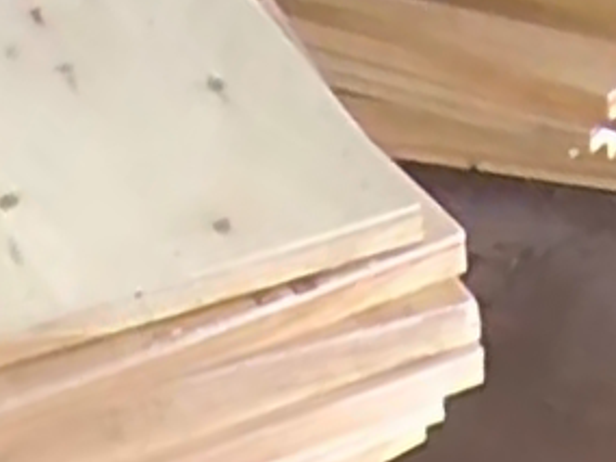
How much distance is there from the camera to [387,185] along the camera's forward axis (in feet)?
2.060

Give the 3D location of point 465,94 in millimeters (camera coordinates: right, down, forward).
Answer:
(143, -124, 1200)

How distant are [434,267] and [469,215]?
2.066 ft

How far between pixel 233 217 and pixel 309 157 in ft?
0.189

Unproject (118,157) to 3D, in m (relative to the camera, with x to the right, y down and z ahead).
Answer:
(-0.094, -0.037, 0.670)

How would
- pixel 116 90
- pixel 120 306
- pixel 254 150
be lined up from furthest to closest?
pixel 116 90 → pixel 254 150 → pixel 120 306

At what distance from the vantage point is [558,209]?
1232 millimetres

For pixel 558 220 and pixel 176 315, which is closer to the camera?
pixel 176 315

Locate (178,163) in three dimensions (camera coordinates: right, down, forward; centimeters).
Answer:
(-6.2, -3.3, 65.3)

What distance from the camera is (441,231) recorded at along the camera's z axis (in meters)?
0.619

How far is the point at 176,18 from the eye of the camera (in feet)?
2.587

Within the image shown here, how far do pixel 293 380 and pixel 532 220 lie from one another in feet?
2.075

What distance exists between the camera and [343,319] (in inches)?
24.06

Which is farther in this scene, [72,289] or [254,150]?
[254,150]

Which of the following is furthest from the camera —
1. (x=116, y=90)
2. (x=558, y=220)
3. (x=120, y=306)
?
(x=558, y=220)

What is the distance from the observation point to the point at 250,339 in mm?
601

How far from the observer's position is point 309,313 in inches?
23.97

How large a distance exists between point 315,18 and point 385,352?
701 millimetres

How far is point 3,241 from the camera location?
616 mm

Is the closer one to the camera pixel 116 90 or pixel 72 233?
pixel 72 233

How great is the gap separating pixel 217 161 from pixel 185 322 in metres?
0.094

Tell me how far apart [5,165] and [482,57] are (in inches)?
23.71

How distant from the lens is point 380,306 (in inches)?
24.31
